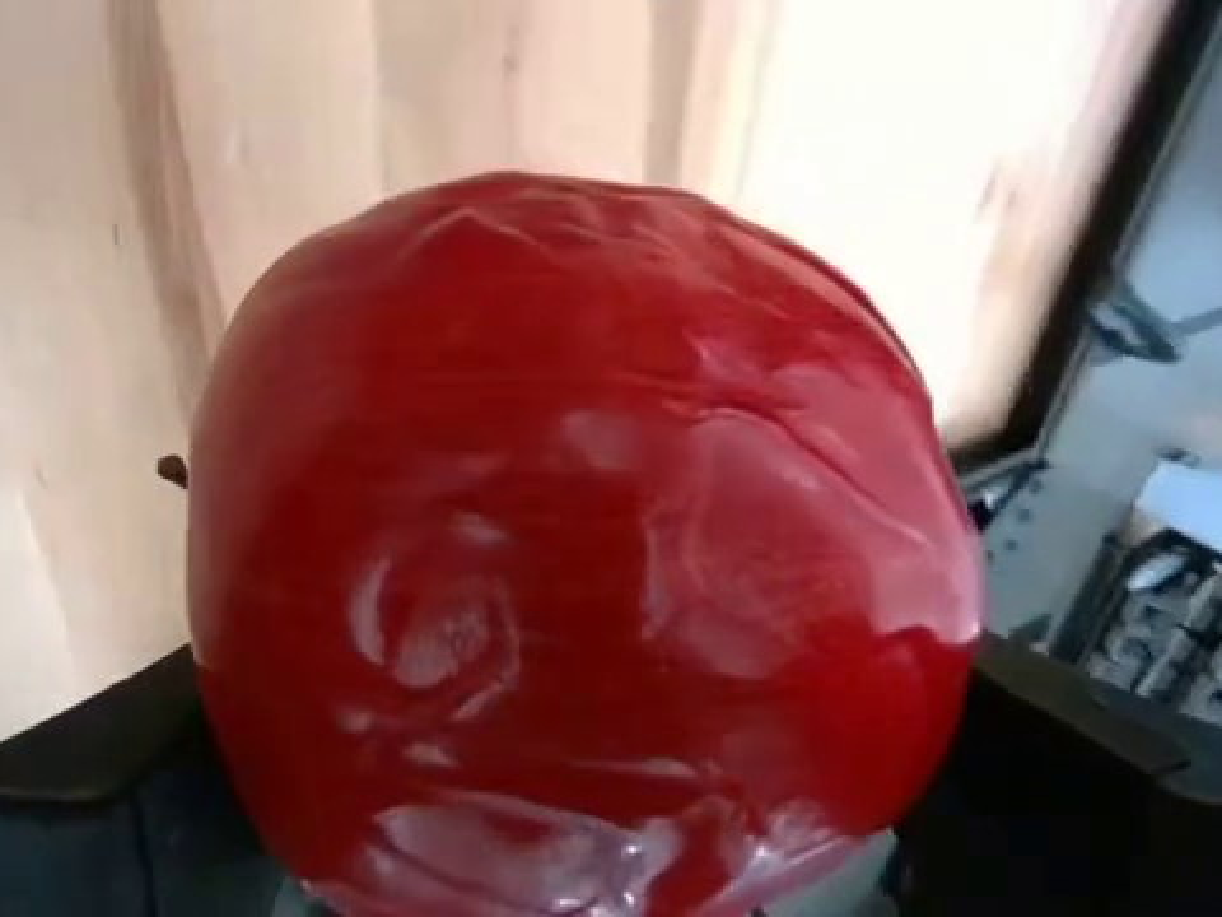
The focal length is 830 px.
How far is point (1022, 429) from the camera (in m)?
0.44
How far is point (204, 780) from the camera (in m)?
0.07
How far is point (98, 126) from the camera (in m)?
0.16
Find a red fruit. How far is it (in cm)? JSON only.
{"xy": [589, 569], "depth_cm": 6.1}
